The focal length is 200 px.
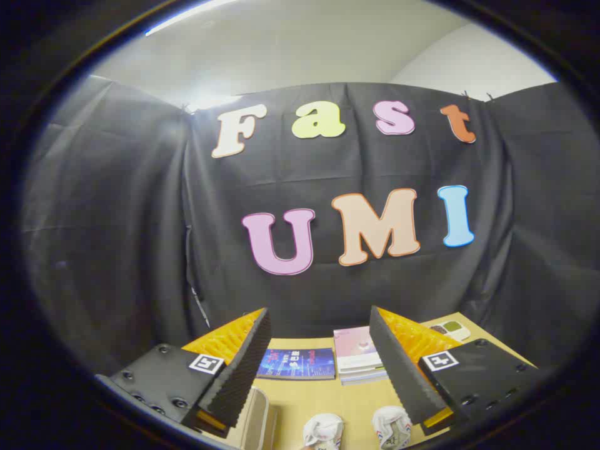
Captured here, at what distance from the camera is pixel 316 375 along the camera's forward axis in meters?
0.436

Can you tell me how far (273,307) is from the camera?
2.758 ft

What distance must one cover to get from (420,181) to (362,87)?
685mm

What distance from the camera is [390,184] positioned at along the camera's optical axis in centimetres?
80.0

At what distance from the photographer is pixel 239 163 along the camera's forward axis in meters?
0.900

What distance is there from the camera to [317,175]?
0.844 metres

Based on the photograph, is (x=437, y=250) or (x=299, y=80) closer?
(x=437, y=250)

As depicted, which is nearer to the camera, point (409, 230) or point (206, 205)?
point (409, 230)

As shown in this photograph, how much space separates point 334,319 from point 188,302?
0.695 meters

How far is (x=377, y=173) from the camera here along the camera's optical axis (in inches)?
31.91

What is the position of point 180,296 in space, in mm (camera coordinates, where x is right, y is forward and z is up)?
(-571, 792, -370)

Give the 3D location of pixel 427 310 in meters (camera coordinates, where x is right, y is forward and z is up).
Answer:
(0.575, 0.730, -0.450)

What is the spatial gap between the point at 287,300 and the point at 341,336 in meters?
0.324

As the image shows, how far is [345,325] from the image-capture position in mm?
797

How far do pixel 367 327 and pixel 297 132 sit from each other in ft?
3.198

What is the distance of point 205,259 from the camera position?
877 millimetres

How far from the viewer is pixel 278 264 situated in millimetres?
848

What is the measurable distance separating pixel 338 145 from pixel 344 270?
626mm

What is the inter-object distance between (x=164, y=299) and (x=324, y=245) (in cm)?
79.2

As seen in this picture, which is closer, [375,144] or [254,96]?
[375,144]

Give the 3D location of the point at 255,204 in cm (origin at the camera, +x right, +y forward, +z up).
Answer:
(-19.2, 87.4, 10.1)
